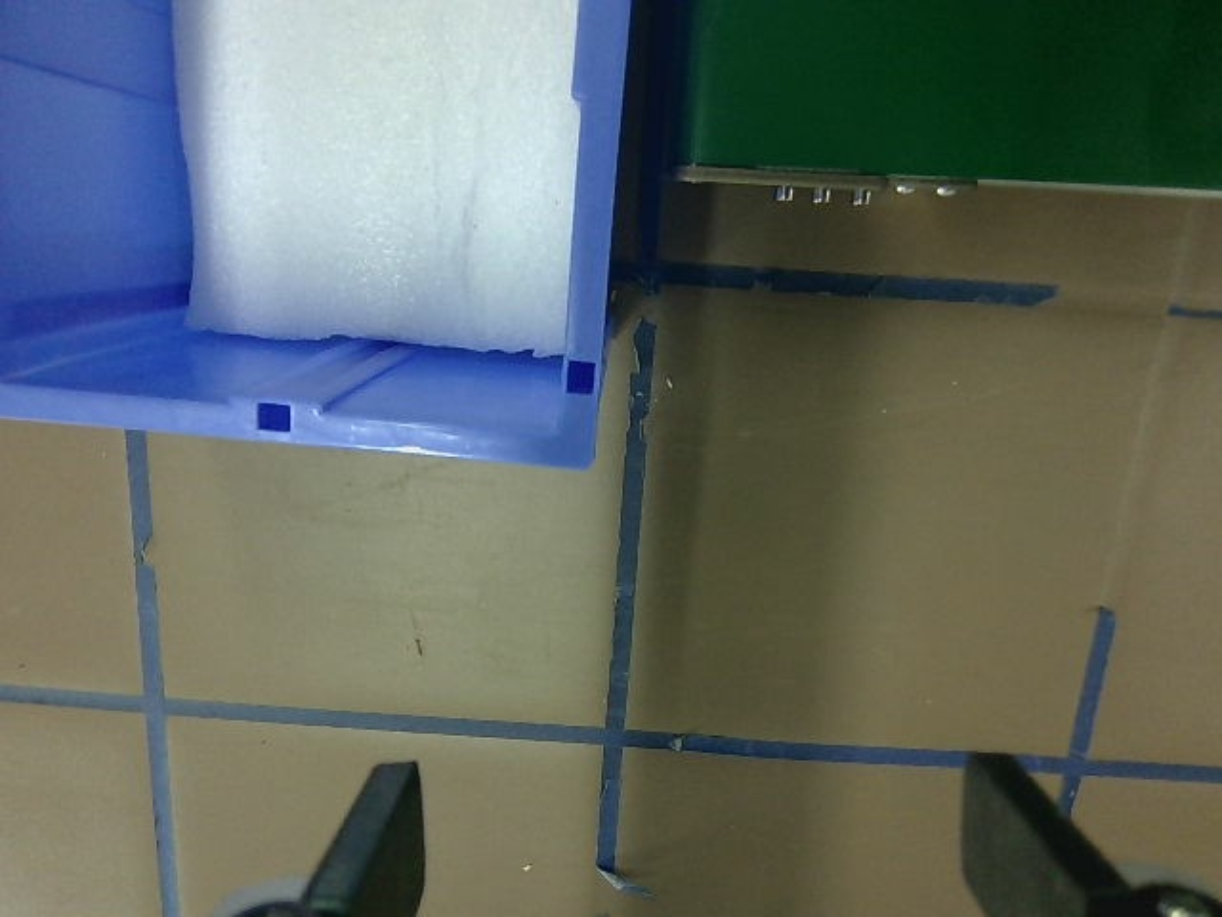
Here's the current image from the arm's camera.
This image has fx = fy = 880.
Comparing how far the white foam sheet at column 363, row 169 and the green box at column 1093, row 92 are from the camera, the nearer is the green box.
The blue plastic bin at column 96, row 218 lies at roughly 13.0 in from the camera.
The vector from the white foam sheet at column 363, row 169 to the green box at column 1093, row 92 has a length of 11.0 in.
